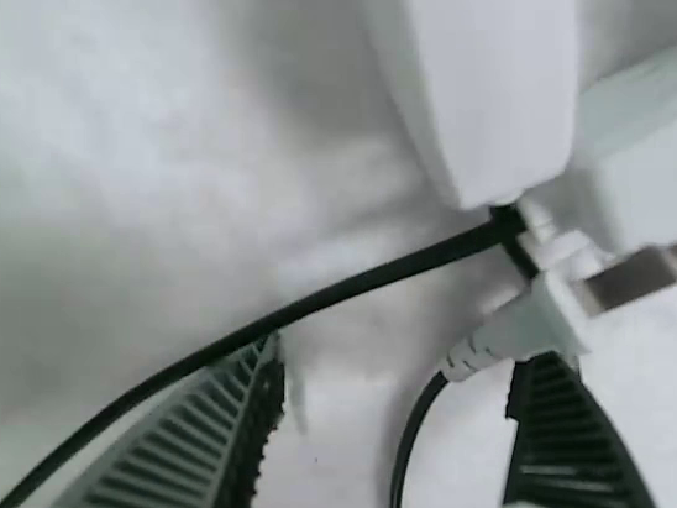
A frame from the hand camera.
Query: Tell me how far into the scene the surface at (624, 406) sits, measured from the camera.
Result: 15.9 cm.
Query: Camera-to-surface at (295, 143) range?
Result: 12.1 cm.
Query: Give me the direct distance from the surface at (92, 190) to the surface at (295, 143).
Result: 4.5 cm.
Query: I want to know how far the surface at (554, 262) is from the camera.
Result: 12.4 cm.
